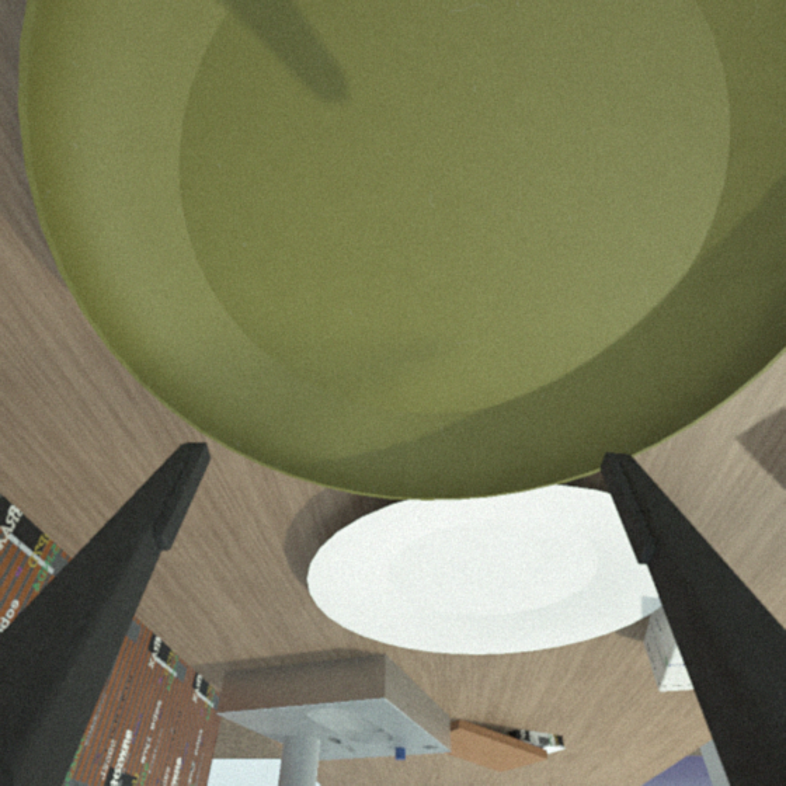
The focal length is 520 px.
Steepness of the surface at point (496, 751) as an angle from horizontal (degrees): 9
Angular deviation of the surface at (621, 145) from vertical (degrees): 90
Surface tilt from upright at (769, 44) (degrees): 60
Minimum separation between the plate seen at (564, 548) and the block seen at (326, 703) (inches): 2.4
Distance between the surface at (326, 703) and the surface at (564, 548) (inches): 10.5
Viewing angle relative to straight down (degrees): 45
